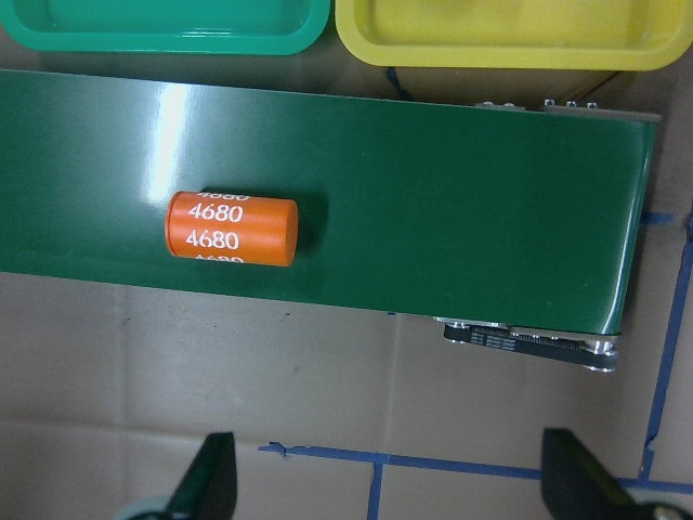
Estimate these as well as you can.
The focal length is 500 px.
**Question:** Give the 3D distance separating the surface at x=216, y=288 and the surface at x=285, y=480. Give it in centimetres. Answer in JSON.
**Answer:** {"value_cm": 21.7}

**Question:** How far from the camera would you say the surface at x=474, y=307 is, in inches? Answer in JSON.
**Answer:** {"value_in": 14.2}

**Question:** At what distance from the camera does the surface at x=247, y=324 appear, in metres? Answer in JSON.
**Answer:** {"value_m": 0.448}

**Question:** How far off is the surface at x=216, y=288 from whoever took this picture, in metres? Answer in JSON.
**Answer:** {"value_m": 0.371}

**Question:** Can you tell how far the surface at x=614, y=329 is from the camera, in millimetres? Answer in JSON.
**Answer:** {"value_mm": 358}

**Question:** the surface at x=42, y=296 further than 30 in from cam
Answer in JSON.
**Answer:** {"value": false}

